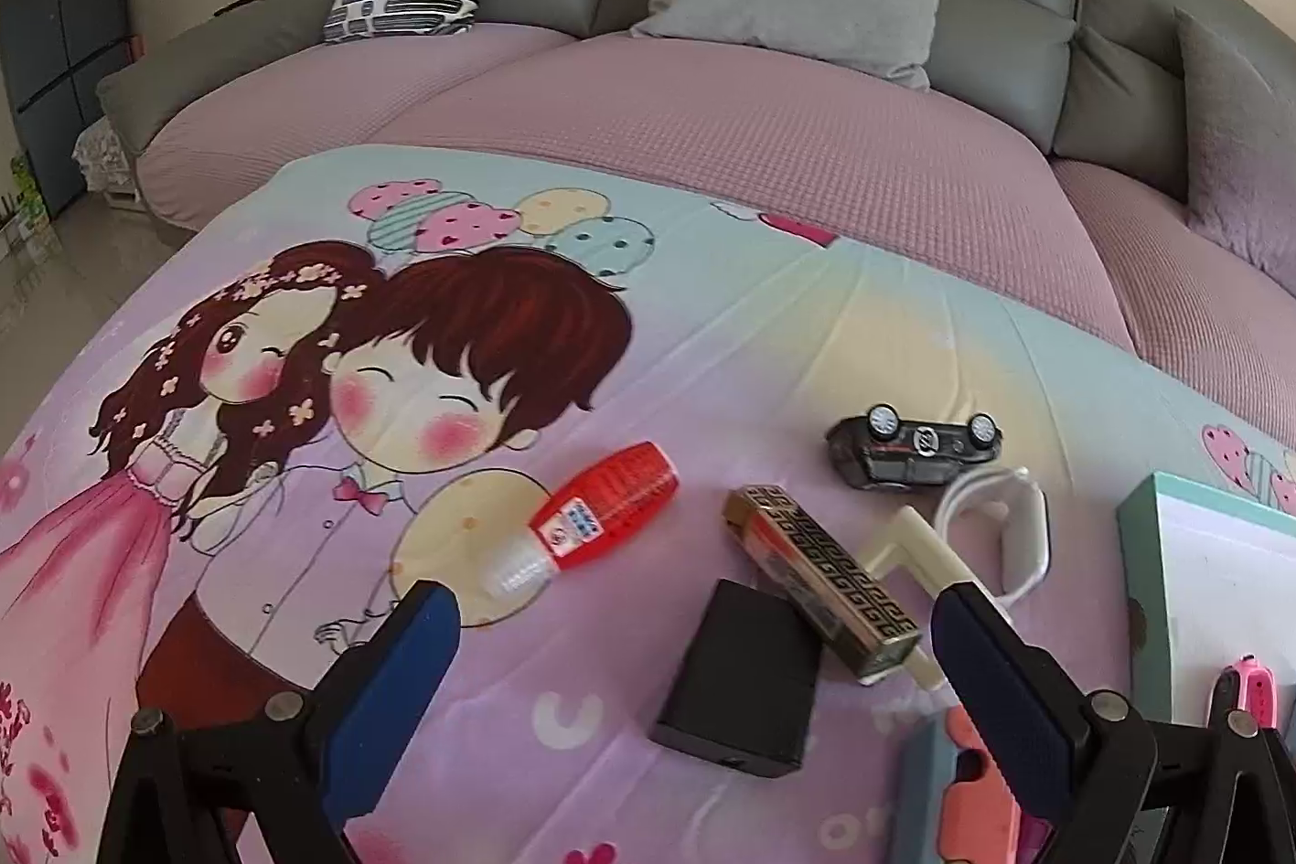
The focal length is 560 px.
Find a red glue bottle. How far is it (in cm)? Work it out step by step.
Pixel: (602, 512)
Edges: (486, 589), (669, 459)
Span in pixels = sqrt((669 - 486)^2 + (589 - 459)^2) = 224 px
Real span: about 7.7 cm
Distance from the camera = focal length * real span / span in pixels = 560 * 7.7 / 224 = 19.2 cm
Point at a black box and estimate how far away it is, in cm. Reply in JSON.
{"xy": [741, 680], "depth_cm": 14.6}
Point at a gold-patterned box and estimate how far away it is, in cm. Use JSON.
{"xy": [822, 583], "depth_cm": 15.4}
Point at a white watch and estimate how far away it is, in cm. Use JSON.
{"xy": [1013, 529], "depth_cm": 19.2}
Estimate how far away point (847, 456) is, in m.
0.206
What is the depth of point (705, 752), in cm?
14.2
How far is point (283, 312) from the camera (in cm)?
24.4
